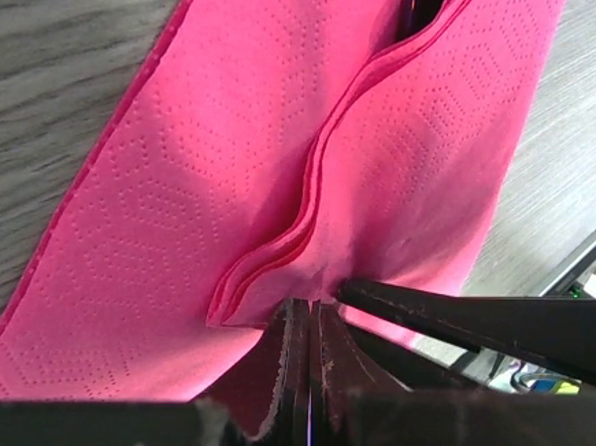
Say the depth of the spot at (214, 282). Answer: 4.6 in.
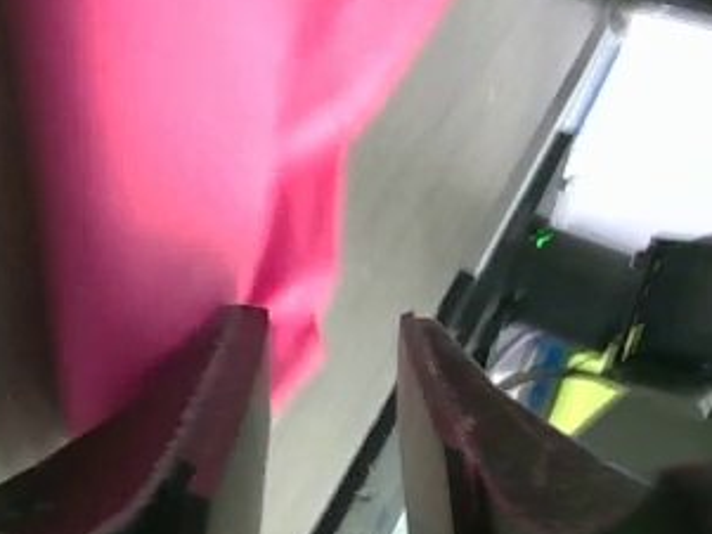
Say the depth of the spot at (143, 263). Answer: 4.7 in.
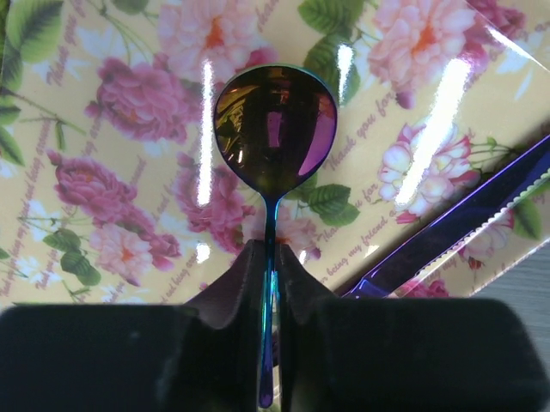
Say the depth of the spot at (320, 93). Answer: 4.3 in.
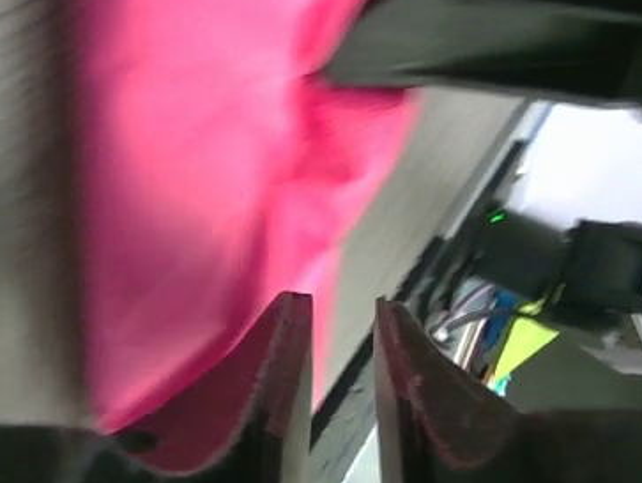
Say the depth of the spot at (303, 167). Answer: 6.9 in.
